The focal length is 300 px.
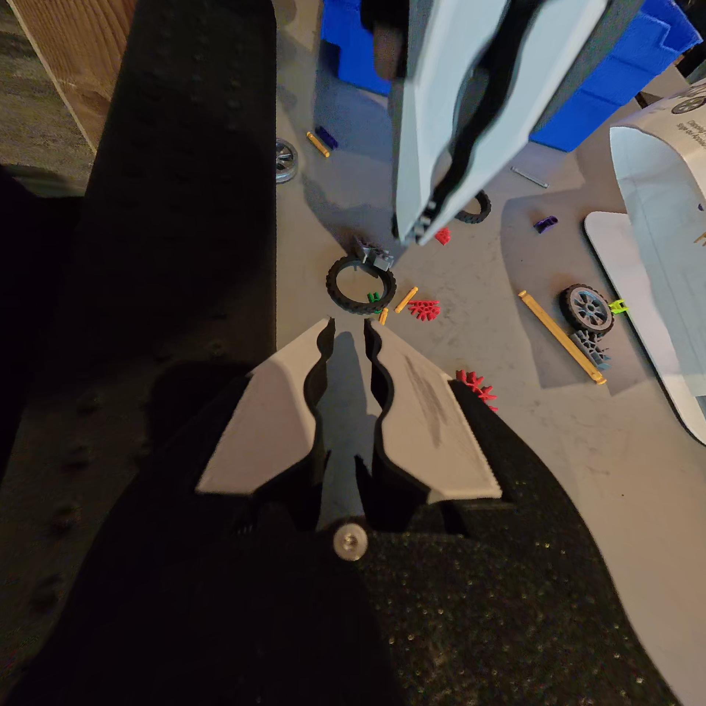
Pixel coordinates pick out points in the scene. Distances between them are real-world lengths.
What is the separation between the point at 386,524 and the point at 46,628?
0.13m

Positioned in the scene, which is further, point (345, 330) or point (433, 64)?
point (345, 330)

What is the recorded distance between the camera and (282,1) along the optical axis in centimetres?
30.0

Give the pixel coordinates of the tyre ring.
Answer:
(361, 284)

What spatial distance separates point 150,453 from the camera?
119 millimetres

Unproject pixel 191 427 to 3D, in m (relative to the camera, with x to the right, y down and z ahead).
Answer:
(-0.043, 0.020, 0.078)

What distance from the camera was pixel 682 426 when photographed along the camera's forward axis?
8.68 inches

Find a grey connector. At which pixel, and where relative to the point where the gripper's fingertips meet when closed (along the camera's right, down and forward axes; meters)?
[372,256], offset (0.013, -0.050, 0.045)

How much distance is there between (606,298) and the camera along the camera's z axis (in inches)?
10.00

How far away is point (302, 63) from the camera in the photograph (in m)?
0.27

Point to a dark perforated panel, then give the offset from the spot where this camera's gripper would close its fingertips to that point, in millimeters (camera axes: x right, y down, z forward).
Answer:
[183, 191], offset (-95, -76, 14)

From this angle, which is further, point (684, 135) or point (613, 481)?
point (613, 481)

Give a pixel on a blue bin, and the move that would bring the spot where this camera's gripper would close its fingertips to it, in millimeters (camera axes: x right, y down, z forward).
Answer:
(611, 76), offset (223, -224, 103)

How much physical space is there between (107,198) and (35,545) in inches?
6.22

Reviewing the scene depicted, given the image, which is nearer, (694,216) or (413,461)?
(413,461)

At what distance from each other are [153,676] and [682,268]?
0.29m

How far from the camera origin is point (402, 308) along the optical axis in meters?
0.20

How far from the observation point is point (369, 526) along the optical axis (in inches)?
5.78

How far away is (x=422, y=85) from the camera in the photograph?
0.356ft

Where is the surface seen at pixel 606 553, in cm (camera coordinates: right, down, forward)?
(14.6, 11.6, 17.1)

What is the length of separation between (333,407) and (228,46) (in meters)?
0.27
